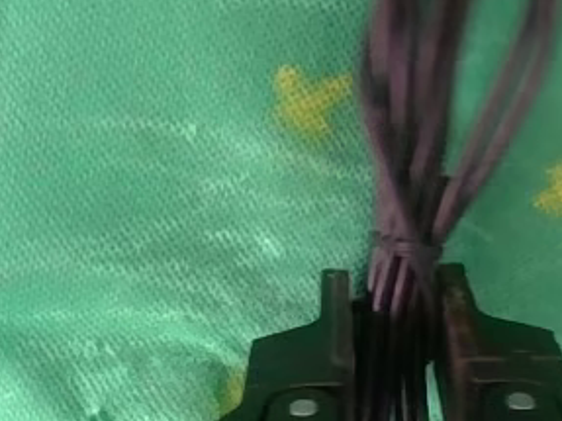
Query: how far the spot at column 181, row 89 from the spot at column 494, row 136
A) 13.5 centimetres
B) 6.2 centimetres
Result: B
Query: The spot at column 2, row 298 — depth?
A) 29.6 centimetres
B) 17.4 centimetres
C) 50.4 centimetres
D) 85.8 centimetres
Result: B
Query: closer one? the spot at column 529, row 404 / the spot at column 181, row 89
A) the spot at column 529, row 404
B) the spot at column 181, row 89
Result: A
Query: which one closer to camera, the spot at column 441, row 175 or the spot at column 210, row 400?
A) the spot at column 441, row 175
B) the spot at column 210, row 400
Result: A
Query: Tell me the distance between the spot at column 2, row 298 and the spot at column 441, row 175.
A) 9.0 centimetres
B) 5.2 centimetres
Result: A
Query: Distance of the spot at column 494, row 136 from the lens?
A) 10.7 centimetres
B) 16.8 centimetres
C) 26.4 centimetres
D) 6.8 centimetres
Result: B
